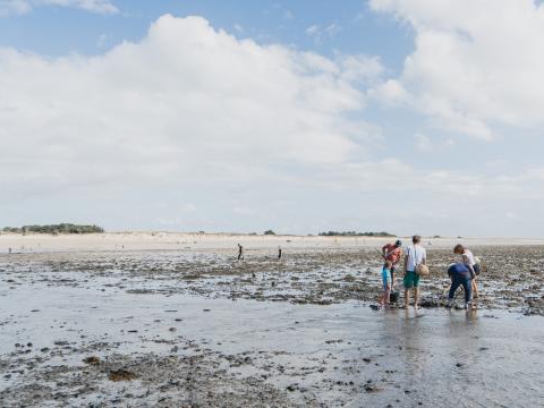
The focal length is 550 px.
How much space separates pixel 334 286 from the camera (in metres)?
26.0

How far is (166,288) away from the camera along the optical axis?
26.1 meters

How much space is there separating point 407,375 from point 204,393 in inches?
152

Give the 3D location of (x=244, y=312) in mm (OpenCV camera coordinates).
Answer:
(-926, 3656, 18589)

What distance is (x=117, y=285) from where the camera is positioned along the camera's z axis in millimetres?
27571

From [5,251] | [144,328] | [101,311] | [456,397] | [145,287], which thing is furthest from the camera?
[5,251]

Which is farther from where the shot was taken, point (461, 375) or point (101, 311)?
point (101, 311)

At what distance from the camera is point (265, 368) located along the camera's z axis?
1120cm

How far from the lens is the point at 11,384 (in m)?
10.3

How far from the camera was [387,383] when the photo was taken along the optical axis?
32.6 feet

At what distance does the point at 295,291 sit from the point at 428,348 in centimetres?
1187

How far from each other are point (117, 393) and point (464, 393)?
5.98 metres

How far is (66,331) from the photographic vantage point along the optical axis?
15590 mm

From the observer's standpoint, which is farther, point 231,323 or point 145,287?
point 145,287

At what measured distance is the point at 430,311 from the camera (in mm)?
18472

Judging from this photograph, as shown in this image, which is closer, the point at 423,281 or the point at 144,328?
the point at 144,328

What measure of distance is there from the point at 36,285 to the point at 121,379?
762 inches

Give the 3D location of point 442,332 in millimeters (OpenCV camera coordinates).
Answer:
(4614, 3484, 14583)

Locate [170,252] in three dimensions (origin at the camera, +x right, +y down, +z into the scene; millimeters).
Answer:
(-11201, 5357, 61599)

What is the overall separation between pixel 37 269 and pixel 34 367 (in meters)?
28.7

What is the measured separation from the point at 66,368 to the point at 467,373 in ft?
26.3

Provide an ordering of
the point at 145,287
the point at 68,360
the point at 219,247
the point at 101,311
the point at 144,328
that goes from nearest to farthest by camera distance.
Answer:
the point at 68,360 → the point at 144,328 → the point at 101,311 → the point at 145,287 → the point at 219,247

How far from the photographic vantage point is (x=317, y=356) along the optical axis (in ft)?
40.0
